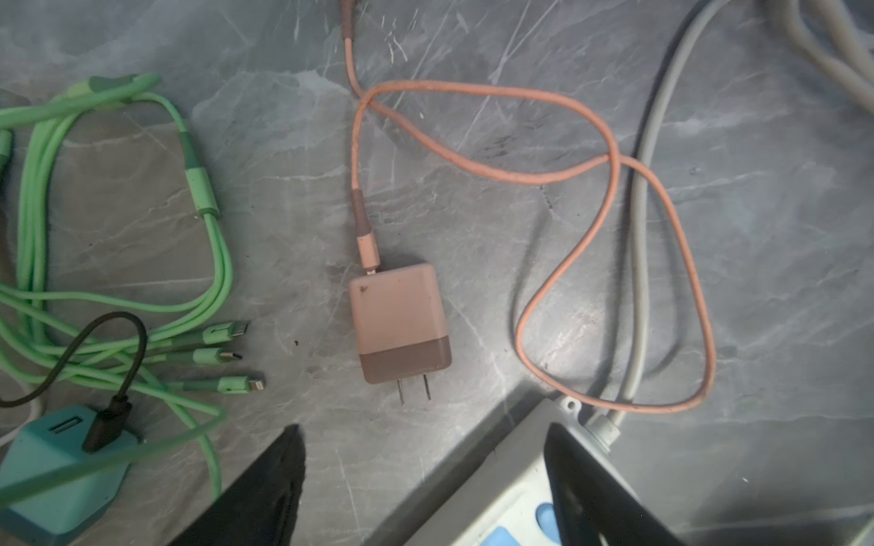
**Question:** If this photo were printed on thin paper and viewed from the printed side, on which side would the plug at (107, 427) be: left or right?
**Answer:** left

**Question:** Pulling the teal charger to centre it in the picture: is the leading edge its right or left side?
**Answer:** right

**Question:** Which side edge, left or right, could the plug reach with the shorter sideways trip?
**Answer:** left

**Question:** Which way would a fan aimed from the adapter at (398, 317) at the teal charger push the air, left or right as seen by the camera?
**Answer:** left

